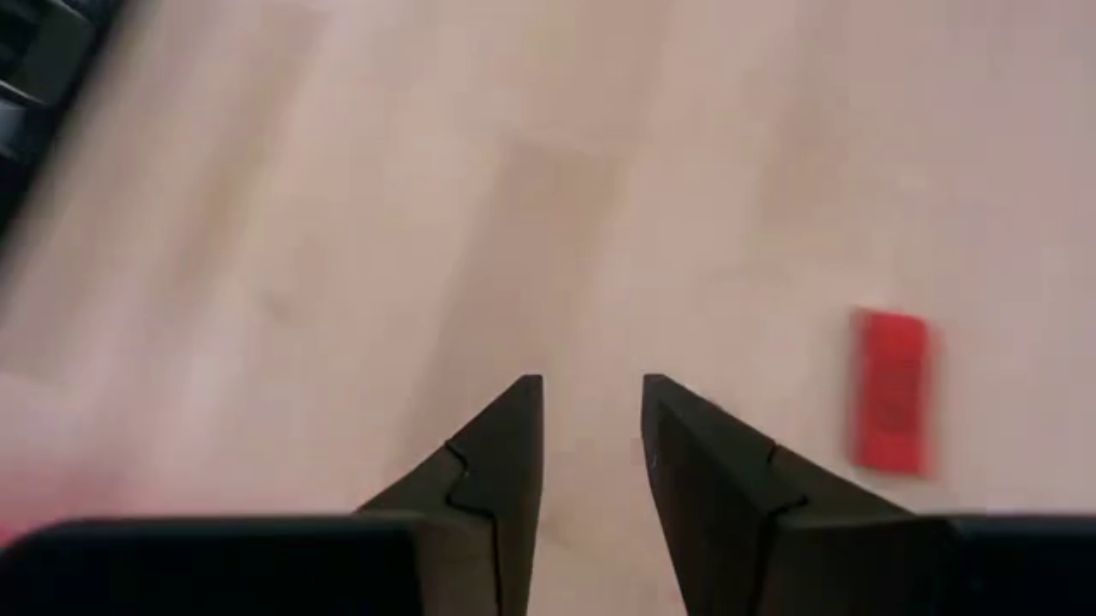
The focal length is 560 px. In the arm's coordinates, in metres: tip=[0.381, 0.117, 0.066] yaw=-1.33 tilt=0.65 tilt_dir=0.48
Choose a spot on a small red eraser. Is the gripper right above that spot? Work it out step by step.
Small red eraser: at (893, 344)
Spot straight below the gripper: (618, 424)
Gap right in the picture ≈ 0.086 m
Gap up in the picture ≈ 0.022 m
Picture right, in the arm's axes = (cos(yaw), sin(yaw)) = (cos(-1.33), sin(-1.33)) = (0.238, -0.971)
Picture up, in the arm's axes = (-sin(yaw), cos(yaw)) = (0.971, 0.238)
Move = gap right * picture right + gap up * picture up = 0.086 * (0.238, -0.971) + 0.022 * (0.971, 0.238) = (0.042, -0.078) m
New position = tip + move = (0.381, 0.117) + (0.042, -0.078) = (0.423, 0.039) m
Distance to move = sqrt(0.042^2 + (-0.078)^2) = 0.089 m
Lined up (within 0.02 m)? 0.089 >= 0.02, so no
